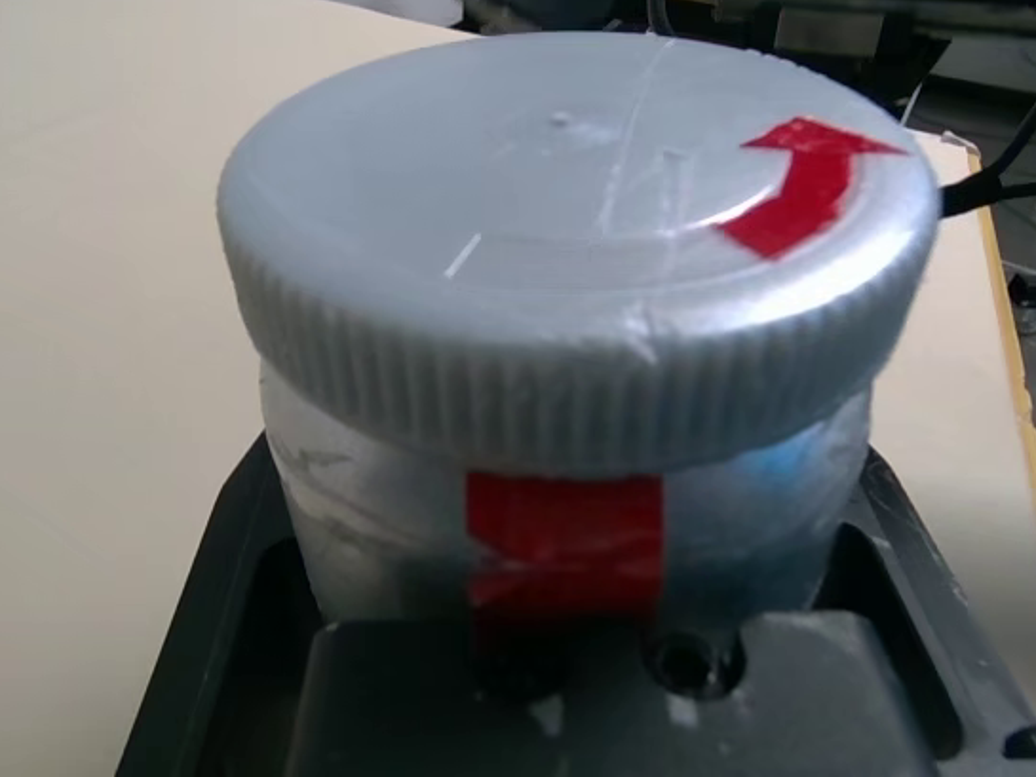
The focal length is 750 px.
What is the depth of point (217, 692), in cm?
6.7
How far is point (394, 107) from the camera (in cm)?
7.7
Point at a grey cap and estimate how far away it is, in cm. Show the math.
Location: (605, 253)
Opposite edges: (227, 254), (926, 254)
Size in pixels = 926 − 227 = 699 px
Actual size ≈ 5.7 cm
Depth = focal length × actual size ÷ size in pixels = 750 × 5.7 ÷ 699 = 6.1 cm
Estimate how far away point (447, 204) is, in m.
0.062
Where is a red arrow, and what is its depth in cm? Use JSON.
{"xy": [805, 208], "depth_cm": 6.0}
